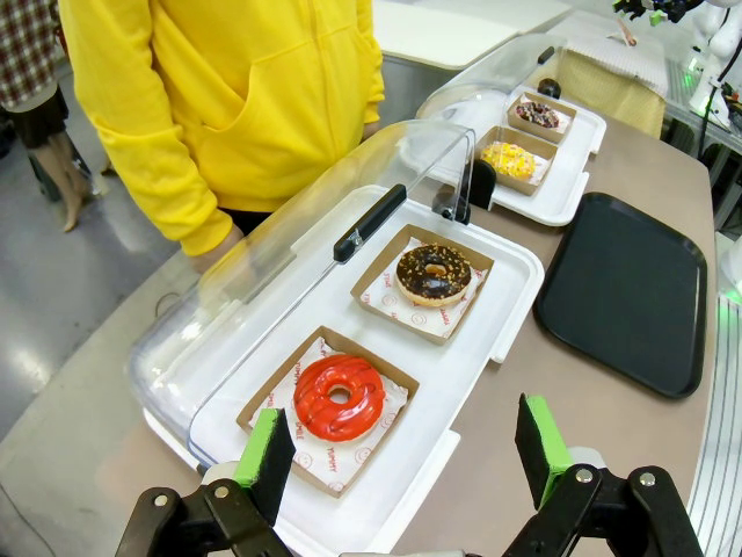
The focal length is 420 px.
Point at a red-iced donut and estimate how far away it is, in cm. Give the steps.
Pixel: (333, 420)
Endpoints: (295, 409), (382, 387)
Size in pixels = √((382 - 295)² + (409 - 387)²) = 90 px
True size ≈ 8.8 cm
Depth = focal length · true size / size in pixels = 420 · 8.8 / 90 = 41.1 cm
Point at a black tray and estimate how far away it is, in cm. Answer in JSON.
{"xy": [622, 296], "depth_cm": 52.8}
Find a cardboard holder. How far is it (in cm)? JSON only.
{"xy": [480, 261], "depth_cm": 53.9}
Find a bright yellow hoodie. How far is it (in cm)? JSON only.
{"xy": [223, 103], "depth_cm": 47.4}
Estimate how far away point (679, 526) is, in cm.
6.3
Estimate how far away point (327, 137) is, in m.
0.59
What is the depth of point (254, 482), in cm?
9.8
